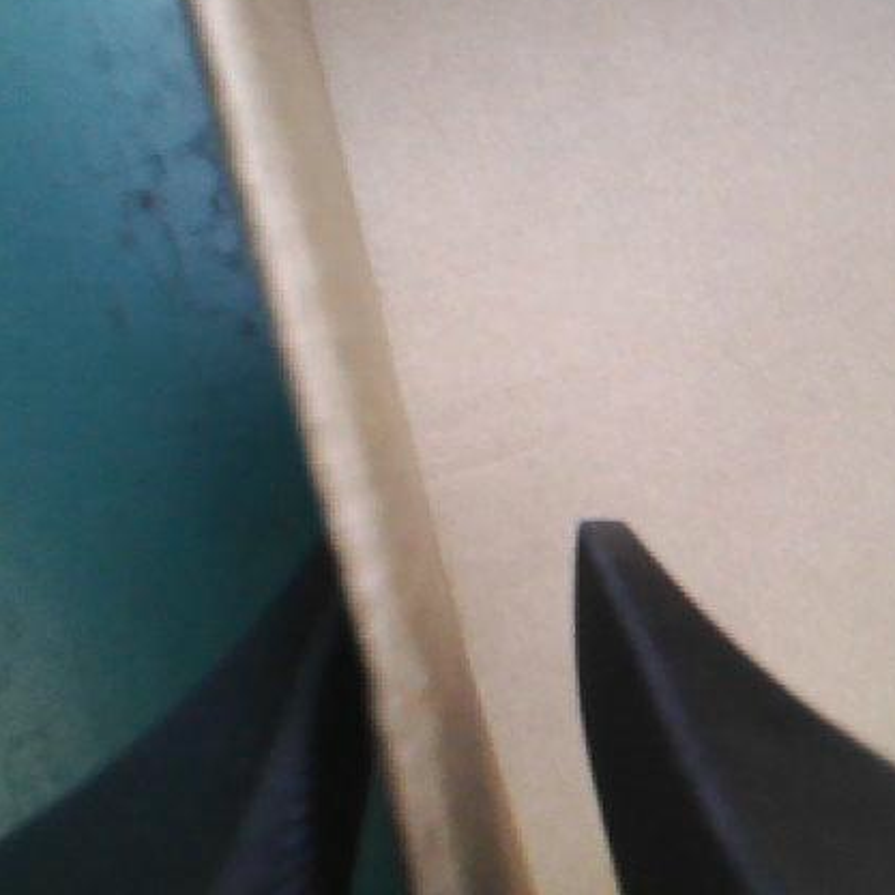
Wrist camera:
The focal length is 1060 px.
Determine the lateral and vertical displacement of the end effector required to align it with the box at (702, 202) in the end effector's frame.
0.036m right / 0.031m up
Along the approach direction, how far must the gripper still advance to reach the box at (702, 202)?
0.064m
